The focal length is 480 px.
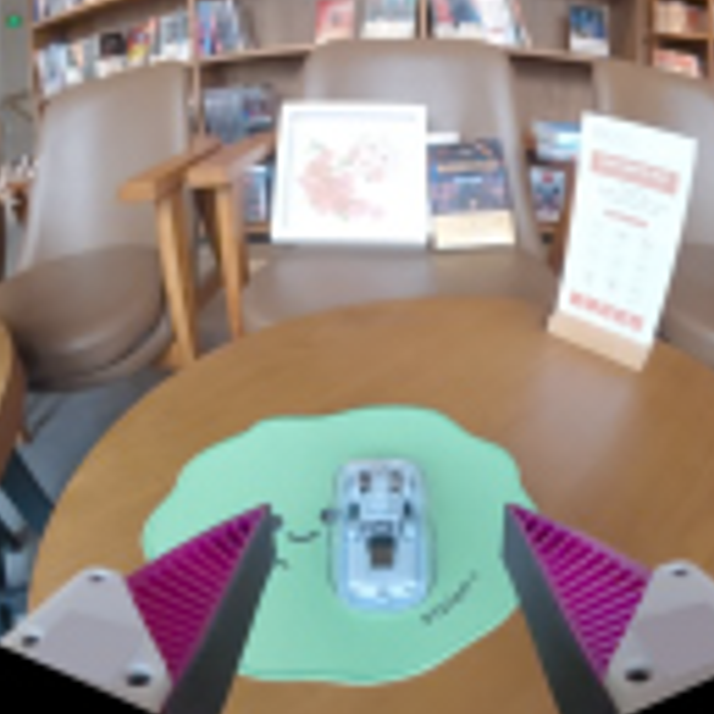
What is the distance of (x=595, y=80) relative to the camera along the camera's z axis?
33.00 inches

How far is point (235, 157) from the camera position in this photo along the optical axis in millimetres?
754

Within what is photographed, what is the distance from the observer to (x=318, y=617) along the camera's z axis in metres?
0.245

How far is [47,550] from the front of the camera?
26.9cm

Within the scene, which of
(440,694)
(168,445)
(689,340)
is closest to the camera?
(440,694)

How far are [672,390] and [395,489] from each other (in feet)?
0.921

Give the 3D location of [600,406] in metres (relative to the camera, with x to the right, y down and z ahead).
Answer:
(0.204, 0.044, 0.371)

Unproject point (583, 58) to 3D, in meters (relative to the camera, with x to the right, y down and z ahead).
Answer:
(0.877, -1.173, 1.485)

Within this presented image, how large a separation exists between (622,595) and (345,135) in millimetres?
948

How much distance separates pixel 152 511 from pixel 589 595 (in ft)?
0.964

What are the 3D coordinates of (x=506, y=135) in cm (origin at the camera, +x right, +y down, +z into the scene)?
(30.2, -45.4, 88.9)

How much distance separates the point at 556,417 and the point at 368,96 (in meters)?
0.813

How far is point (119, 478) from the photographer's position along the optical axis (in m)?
0.330

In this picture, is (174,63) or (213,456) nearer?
(213,456)

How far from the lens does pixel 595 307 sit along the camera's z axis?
430mm

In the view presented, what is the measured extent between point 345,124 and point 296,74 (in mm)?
1223

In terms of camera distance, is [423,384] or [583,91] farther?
[583,91]

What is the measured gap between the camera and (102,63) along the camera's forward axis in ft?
5.178

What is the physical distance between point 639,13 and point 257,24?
5.224 ft

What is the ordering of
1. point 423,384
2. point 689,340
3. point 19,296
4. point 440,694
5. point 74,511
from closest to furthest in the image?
point 440,694, point 74,511, point 423,384, point 689,340, point 19,296

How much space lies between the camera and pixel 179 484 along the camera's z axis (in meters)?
0.326

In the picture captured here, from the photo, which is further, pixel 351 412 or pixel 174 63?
pixel 174 63

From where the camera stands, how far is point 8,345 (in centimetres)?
48.3
